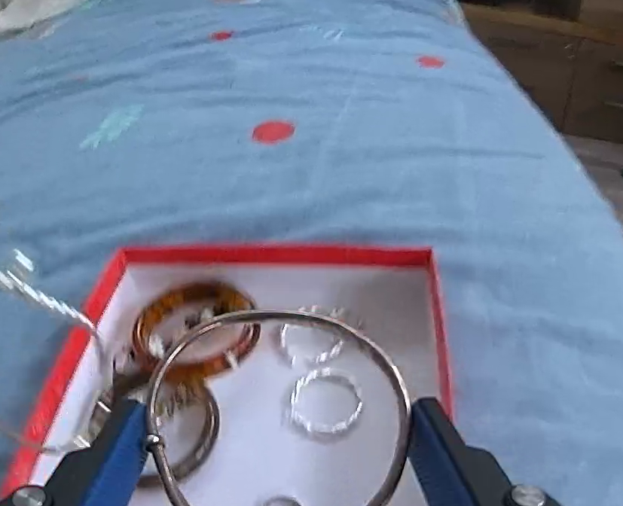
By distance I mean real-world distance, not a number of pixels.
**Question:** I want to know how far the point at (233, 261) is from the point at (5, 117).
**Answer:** about 54.3 cm

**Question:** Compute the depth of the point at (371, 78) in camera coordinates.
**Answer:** about 56.5 cm

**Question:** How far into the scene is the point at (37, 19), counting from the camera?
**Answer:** about 111.4 cm

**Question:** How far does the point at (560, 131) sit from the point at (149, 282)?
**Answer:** about 162.0 cm

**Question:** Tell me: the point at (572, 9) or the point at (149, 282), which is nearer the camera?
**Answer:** the point at (149, 282)

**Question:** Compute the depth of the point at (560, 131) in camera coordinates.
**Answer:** about 147.0 cm

